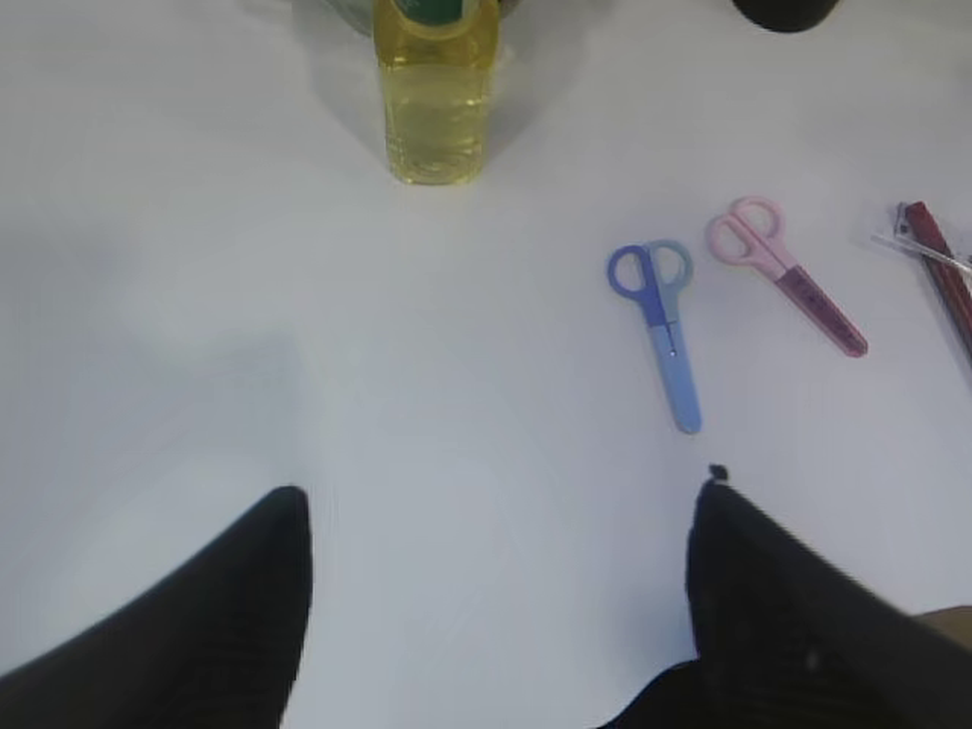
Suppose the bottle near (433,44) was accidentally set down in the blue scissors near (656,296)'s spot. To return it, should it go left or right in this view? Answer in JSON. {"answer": "left"}
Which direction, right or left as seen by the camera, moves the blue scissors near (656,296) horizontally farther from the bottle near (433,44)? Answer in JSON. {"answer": "right"}
